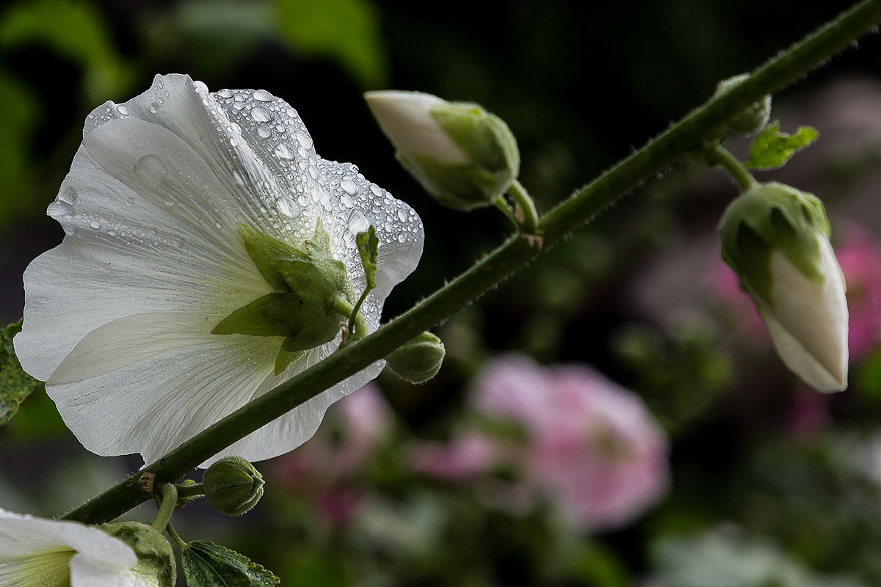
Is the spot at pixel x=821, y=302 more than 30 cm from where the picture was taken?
No.
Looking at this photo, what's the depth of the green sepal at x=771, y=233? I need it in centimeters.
25.5
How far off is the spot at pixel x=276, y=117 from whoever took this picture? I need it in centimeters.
26.2
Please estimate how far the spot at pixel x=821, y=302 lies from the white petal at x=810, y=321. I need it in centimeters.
0.4
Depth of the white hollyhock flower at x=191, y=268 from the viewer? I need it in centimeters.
26.5
